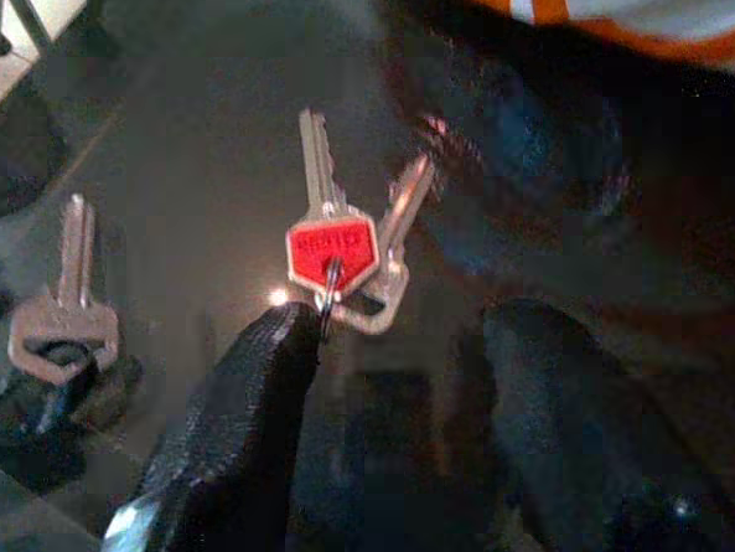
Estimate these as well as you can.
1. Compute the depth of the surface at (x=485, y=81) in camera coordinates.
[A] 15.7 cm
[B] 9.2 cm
[A] 15.7 cm
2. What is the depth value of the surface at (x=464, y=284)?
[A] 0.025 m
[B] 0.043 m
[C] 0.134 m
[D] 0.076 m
[C] 0.134 m
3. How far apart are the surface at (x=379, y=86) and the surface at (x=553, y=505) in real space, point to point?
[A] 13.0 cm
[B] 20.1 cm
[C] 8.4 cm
[A] 13.0 cm
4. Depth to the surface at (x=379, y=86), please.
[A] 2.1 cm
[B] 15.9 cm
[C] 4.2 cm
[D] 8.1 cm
[B] 15.9 cm
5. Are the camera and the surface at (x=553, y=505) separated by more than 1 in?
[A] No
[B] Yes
[B] Yes
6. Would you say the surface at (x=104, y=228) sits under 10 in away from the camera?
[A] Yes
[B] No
[A] Yes
